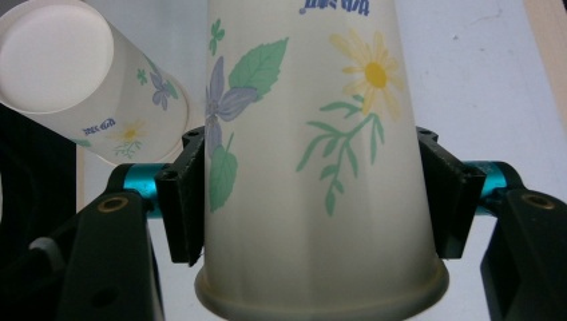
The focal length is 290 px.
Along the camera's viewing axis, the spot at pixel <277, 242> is 6 cm out.
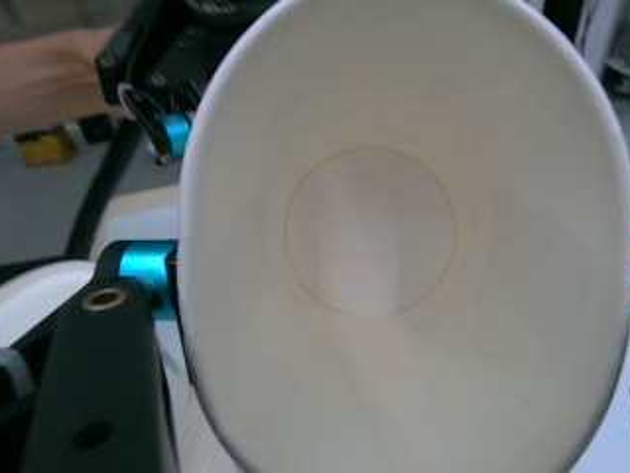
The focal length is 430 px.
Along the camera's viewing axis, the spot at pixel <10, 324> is 17 cm out.
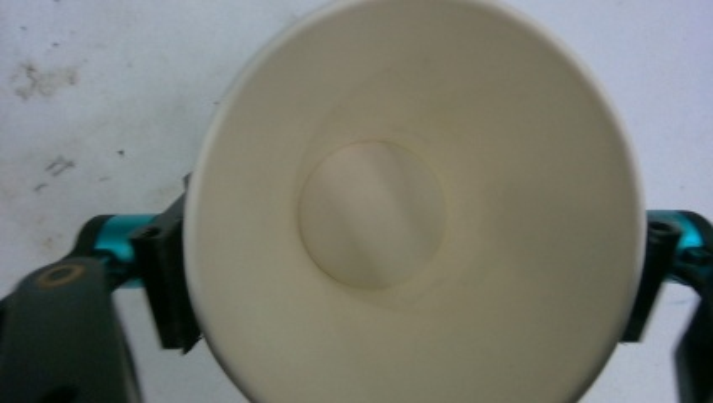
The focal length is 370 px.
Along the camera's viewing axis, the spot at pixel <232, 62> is 13 cm out.
